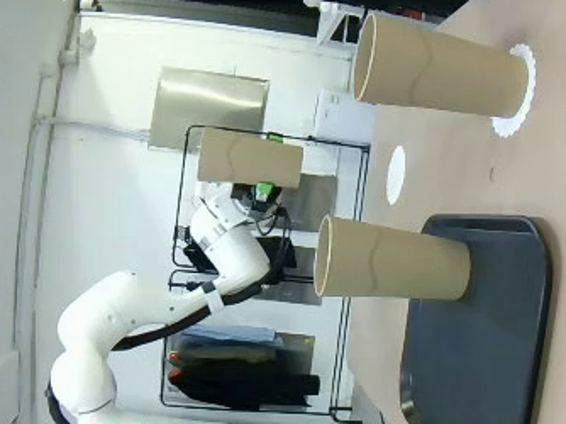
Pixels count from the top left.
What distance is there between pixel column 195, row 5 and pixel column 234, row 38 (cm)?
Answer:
Around 39 centimetres
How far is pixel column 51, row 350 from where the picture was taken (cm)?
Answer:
Around 410 centimetres
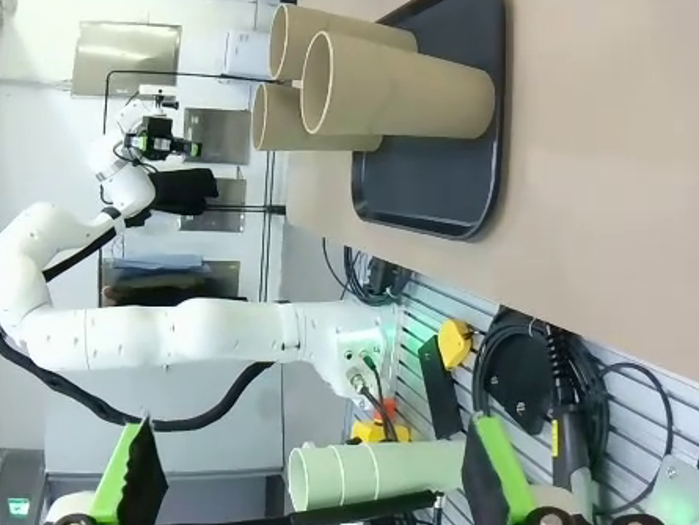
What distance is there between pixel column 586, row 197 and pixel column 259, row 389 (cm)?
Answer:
Around 425 centimetres
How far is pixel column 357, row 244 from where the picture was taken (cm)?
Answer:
Around 80 centimetres
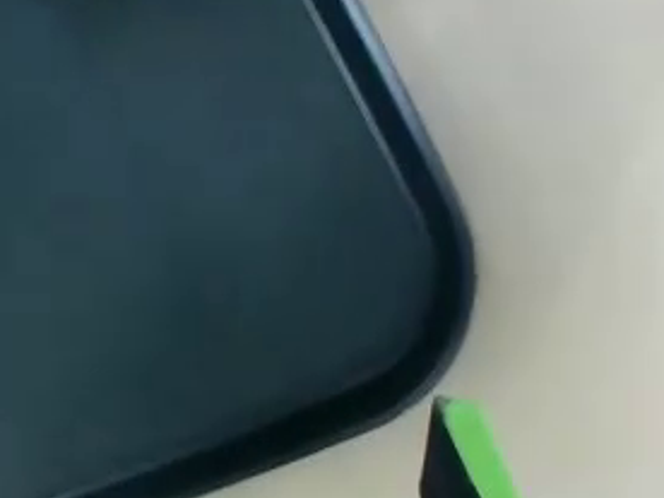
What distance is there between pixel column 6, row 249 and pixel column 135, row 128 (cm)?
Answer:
Around 7 centimetres
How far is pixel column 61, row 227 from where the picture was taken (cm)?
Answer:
Around 31 centimetres
